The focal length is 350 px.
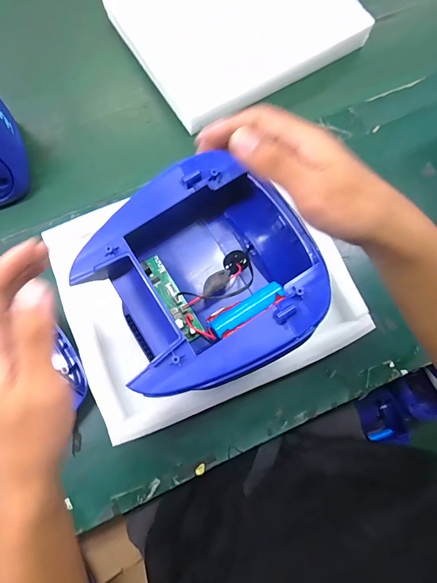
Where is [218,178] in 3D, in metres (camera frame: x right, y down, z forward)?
(0.000, -0.090, 0.272)

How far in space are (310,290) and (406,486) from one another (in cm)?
21.4

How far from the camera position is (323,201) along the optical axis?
236 millimetres

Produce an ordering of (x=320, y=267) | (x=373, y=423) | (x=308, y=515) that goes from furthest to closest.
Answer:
(x=373, y=423) > (x=308, y=515) > (x=320, y=267)

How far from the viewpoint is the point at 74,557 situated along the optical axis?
0.880 ft

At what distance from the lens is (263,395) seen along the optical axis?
18.60 inches

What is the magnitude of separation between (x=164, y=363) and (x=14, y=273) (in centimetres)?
12.5

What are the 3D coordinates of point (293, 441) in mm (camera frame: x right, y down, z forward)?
(106, 215, 516)

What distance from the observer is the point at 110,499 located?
0.43m

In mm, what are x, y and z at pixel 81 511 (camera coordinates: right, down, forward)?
(-167, 266, 423)

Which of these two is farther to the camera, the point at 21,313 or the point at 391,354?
the point at 391,354

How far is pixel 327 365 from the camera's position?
1.585 feet

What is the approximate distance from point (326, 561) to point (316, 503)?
71 mm

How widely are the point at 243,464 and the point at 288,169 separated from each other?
0.42m

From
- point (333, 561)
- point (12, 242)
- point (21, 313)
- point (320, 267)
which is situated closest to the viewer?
point (21, 313)

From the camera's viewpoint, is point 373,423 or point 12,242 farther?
point 373,423

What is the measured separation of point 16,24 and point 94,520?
747 millimetres

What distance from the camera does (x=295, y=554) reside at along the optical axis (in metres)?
0.32

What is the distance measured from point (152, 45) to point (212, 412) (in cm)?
59.2

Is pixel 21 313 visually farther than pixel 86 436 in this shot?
No

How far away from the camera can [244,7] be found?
584 mm

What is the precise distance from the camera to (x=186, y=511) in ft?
1.58

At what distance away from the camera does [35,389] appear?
0.671ft
